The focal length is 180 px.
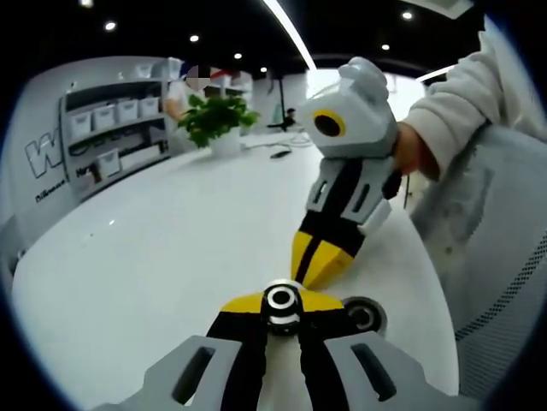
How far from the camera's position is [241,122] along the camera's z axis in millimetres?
708

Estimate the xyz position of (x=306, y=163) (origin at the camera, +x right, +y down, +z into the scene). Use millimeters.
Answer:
(86, -145, 540)

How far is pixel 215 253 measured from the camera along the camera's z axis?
0.20 metres

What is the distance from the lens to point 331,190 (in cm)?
16.4

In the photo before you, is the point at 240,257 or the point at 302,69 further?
the point at 302,69

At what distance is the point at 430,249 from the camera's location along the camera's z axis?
0.20 m

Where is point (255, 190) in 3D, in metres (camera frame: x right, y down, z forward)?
(-0.046, -0.041, 0.371)

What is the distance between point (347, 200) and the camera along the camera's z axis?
0.484 feet

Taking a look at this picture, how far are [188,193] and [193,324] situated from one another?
1.095ft

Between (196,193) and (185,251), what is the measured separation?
0.22 meters

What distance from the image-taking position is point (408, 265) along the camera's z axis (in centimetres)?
15.4

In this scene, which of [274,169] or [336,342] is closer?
[336,342]

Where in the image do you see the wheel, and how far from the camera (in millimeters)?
(281, 301), 125 millimeters

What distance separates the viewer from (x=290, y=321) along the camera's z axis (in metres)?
0.11

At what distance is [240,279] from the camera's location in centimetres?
16.7

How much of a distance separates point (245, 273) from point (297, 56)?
5.28 m

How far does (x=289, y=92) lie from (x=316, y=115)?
5106mm

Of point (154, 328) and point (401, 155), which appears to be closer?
point (154, 328)
